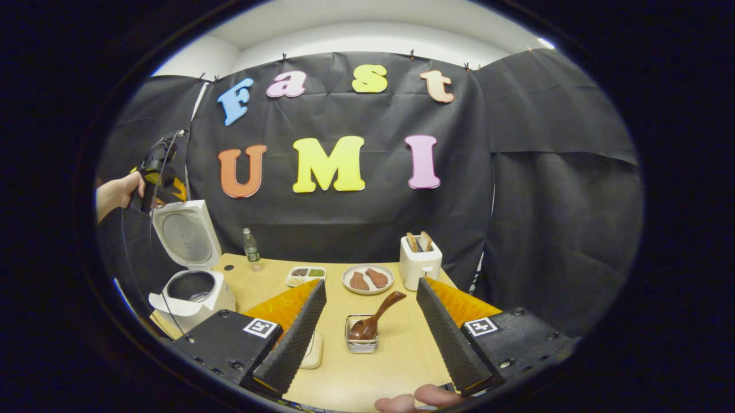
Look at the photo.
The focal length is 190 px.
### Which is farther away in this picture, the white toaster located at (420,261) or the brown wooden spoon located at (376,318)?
white toaster

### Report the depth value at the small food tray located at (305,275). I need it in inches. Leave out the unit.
27.7

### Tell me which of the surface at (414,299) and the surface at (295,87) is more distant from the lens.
surface at (295,87)

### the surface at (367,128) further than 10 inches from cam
Yes.

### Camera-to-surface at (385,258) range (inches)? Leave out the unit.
37.5

